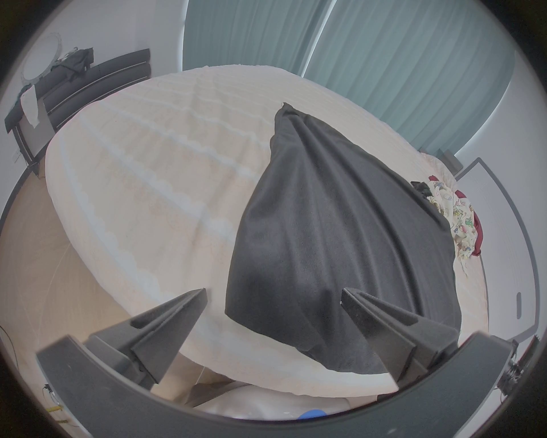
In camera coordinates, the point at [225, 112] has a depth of 0.244 m.
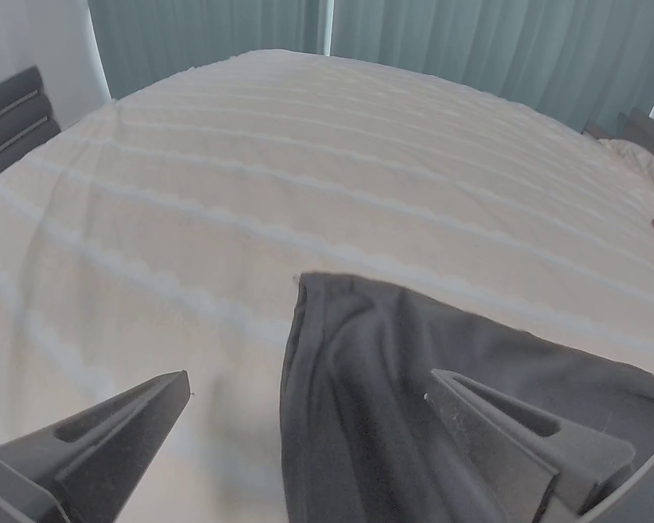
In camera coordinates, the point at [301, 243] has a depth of 0.197 m.
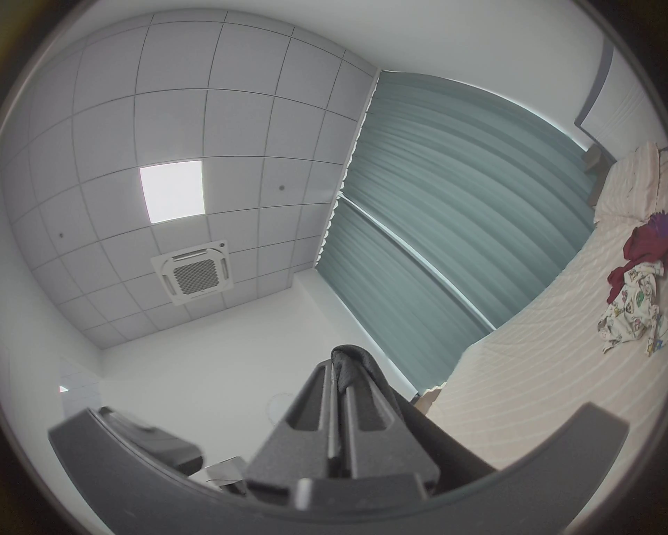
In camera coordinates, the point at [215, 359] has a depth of 2.234 m.
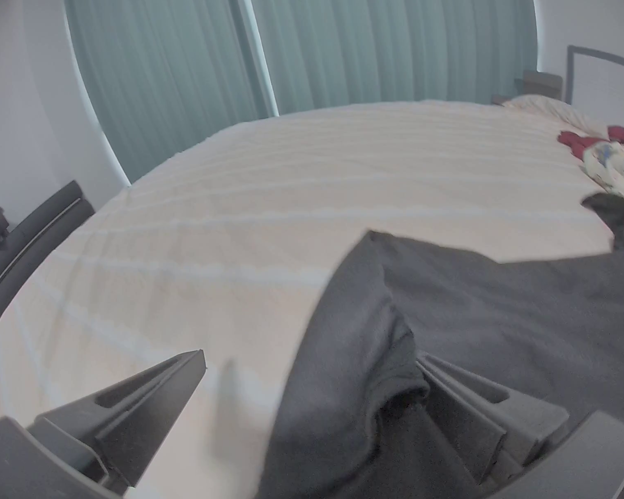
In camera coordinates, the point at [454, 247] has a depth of 0.139 m.
